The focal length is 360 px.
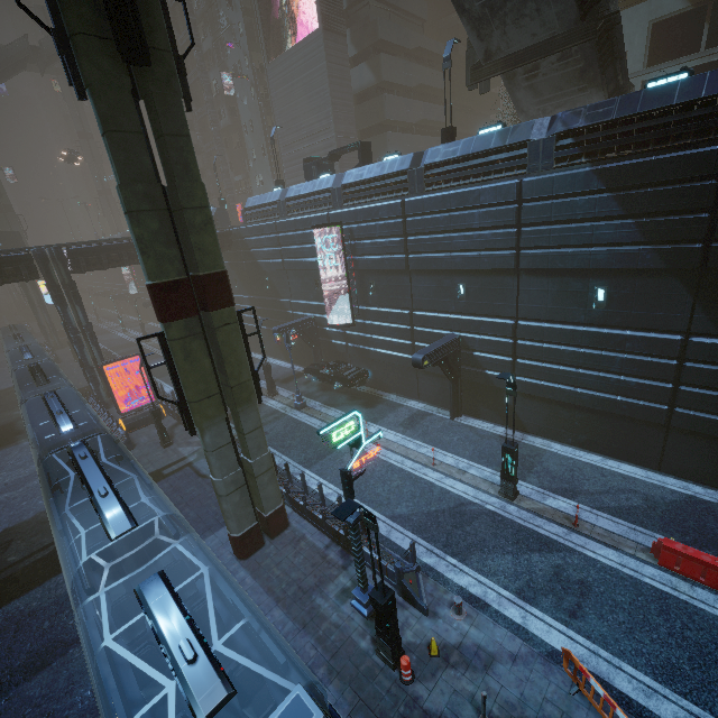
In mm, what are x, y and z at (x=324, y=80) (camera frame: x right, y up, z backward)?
(-3136, 25554, -32906)

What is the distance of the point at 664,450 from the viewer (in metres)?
14.7

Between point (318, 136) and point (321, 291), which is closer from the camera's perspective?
point (321, 291)

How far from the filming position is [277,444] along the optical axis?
66.4ft

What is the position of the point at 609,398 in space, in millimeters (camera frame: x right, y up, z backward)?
(10515, -1670, -15055)

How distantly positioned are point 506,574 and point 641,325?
1037cm

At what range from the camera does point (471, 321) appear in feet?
60.0

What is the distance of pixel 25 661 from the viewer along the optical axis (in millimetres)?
11898

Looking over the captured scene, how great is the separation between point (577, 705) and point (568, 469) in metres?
8.93

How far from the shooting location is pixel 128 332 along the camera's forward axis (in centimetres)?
5331

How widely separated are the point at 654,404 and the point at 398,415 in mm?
12006

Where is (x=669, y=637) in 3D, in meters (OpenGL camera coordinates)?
(8.13, -7.31, -9.41)

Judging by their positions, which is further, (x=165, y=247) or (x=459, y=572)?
(x=459, y=572)

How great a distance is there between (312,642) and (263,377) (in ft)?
71.7

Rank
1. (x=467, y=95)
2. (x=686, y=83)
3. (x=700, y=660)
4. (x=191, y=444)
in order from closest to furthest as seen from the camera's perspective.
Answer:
(x=700, y=660) → (x=686, y=83) → (x=191, y=444) → (x=467, y=95)

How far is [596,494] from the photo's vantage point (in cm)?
1419

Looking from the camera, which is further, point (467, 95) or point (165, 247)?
point (467, 95)

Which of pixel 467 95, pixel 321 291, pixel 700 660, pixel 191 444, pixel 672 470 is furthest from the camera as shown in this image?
pixel 467 95

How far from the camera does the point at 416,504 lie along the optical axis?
48.6 ft

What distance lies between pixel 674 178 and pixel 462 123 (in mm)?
38291

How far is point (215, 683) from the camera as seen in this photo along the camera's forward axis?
18.7 ft

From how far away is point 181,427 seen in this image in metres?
23.5

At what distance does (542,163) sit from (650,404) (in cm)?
1045
